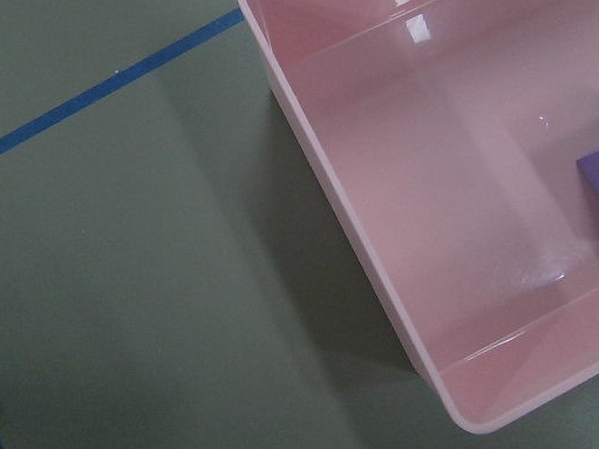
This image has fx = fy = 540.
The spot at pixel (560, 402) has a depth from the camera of 33.9cm.
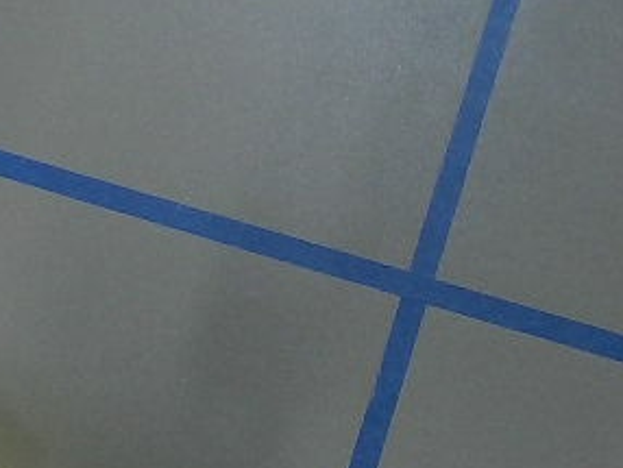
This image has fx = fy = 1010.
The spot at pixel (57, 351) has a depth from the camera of 36.9cm.
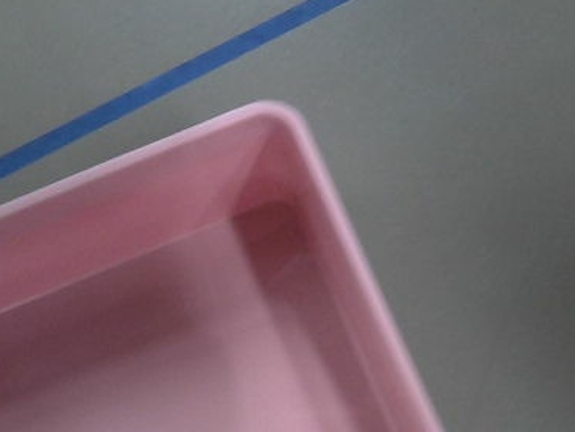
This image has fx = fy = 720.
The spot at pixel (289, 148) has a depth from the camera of 26.9cm.
